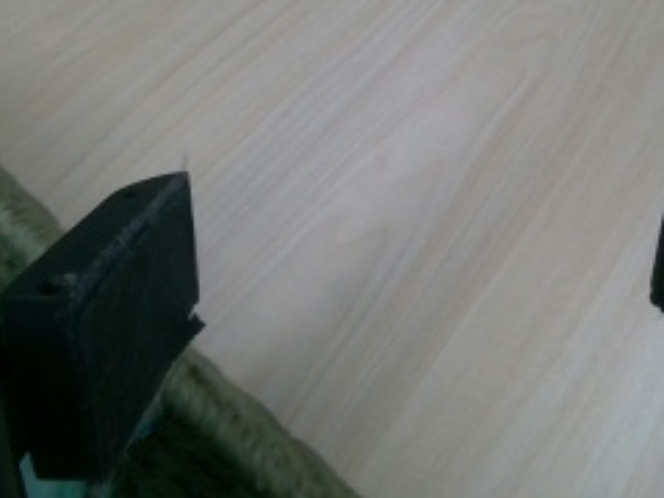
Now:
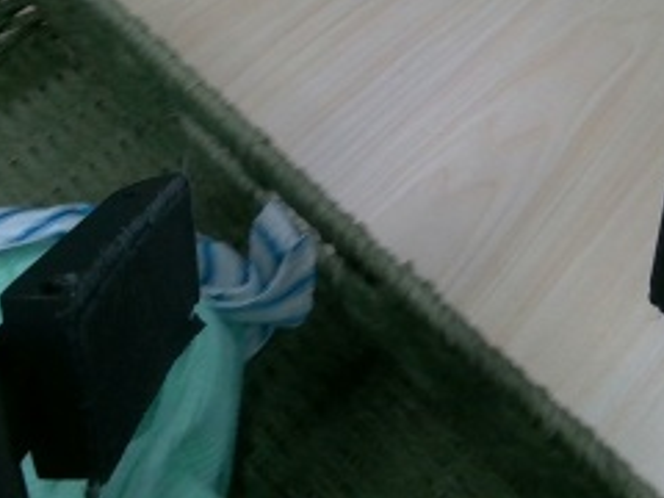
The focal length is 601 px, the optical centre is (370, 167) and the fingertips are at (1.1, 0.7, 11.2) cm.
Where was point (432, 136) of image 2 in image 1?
[321, 183]
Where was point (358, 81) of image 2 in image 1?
[241, 128]
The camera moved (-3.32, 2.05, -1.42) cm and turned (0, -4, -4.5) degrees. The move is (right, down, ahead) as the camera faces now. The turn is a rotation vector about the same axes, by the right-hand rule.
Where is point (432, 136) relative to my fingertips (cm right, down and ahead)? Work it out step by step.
In image 1: (321, 183)
Lens distortion: small
With the camera's turn undone = (321, 183) rotated by (0, 4, 4.5) degrees = (362, 181)
Parallax in x = 362 − 432 = -70 px
Pixels from centre = 362 − 370 = -8 px
Depth = (focal length × move right − pixels from centre × move ahead) ÷ parallax = (601 × (-3.32) − (-8) × (-1.42)) ÷ (-70) = (-1995.32 − 11.36) ÷ (-70) = -2006.68 ÷ (-70) = 28.7 cm
Right of the camera = (x − centre x) × depth ÷ focal length = (432 − 370) × 28.7 ÷ 601 = 3.0 cm
Down from the camera = (y − centre y) × depth ÷ focal length = (136 − 167) × 28.7 ÷ 601 = -1.5 cm
From the fingertips = (right, down, depth) − fingertips = (3.0, -1.5, 28.7) − (1.1, 0.7, 11.2) = (1.9, -2.2, 17.5) cm
Is that point where the fingertips would close? no
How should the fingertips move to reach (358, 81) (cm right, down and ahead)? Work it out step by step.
In image 1: (241, 128)
Lens distortion: small
With the camera's turn undone = (241, 128) rotated by (0, 4, 4.5) degrees = (288, 120)
Parallax in x = 288 − 358 = -70 px
Pixels from centre = 288 − 370 = -82 px
Depth = (focal length × move right − pixels from centre × move ahead) ÷ parallax = (601 × (-3.32) − (-82) × (-1.42)) ÷ (-70) = (-1995.32 − 116.44) ÷ (-70) = -2111.76 ÷ (-70) = 30.2 cm
Right of the camera = (x − centre x) × depth ÷ focal length = (358 − 370) × 30.2 ÷ 601 = -0.6 cm
Down from the camera = (y − centre y) × depth ÷ focal length = (81 − 167) × 30.2 ÷ 601 = -4.3 cm
From the fingertips = (right, down, depth) − fingertips = (-0.6, -4.3, 30.2) − (1.1, 0.7, 11.2) = (-1.7, -5.0, 19.0) cm
Is that point where the fingertips would close? no
